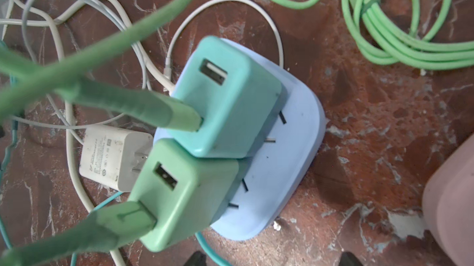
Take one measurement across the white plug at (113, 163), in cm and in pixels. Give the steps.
Actual size ≈ 4.6 cm
Opposite edges: (109, 187), (120, 128)
Size in the image = √((120 − 109)² + (187 − 128)²) = 60 px
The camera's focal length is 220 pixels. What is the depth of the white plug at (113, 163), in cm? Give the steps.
Depth = focal length × actual size ÷ size in the image = 220 × 4.6 ÷ 60 = 16.9 cm
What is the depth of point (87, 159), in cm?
19.6
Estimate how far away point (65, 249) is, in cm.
6.3
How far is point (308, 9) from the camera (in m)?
0.153
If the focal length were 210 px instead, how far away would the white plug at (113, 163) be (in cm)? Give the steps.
Depth = focal length × actual size ÷ size in the image = 210 × 4.6 ÷ 60 = 16.1 cm
